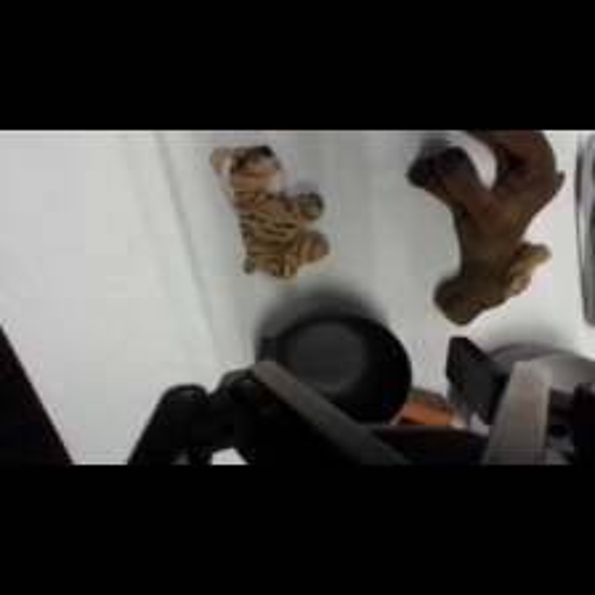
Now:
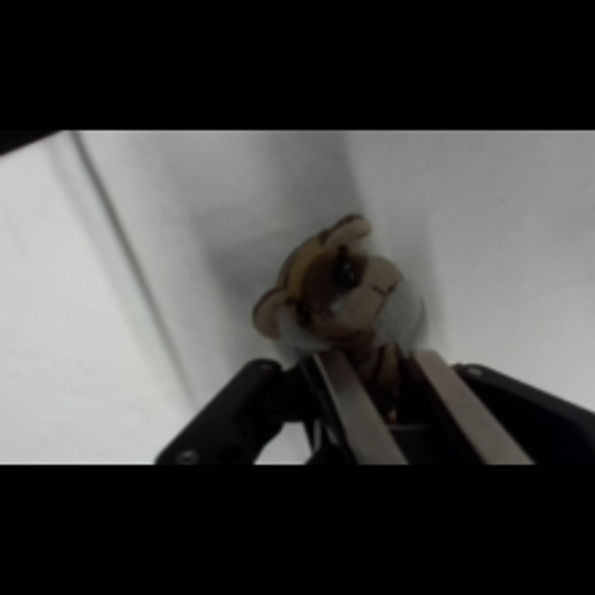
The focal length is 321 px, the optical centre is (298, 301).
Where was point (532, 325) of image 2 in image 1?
[348, 222]
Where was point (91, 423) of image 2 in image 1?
[98, 247]
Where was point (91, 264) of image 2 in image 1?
[111, 147]
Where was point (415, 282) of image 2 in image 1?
[289, 188]
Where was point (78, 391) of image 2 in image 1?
[92, 225]
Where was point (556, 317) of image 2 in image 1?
[360, 219]
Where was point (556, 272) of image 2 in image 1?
[360, 194]
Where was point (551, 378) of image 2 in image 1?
[356, 254]
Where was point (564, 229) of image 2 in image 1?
[365, 171]
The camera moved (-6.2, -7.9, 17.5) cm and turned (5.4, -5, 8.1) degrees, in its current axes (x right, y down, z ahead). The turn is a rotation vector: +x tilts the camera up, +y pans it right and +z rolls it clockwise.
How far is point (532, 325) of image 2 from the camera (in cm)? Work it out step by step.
In image 1: (348, 222)
Lens distortion: small
Corrected for the turn = (348, 222) rotated by (-5.4, 5, -8.1) degrees = (366, 244)
Disparity in x = 366 - 532 = -166 px
Pixels from centre = 366 - 298 = 68 px
Depth = (focal length · move right - pixels from centre · move ahead) / disparity = (321 · (-6.2) - 68 · 17.5) / (-166) = (-1990.2 - 1190) / (-166) = -3180.2 / (-166) = 19.2 cm
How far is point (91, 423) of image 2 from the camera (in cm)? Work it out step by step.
In image 1: (98, 247)
Lens distortion: small
Corrected for the turn = (98, 247) rotated by (-5.4, 5, -8.1) degrees = (133, 305)
Disparity in y = 305 - 423 = -118 px
Pixels from centre = 305 - 301 = 4 px
Depth = (focal length · move down - pixels from centre · move ahead) / disparity = (321 · (-7.9) - 4 · 17.5) / (-118) = (-2535.9 - 70) / (-118) = -2605.9 / (-118) = 22.1 cm
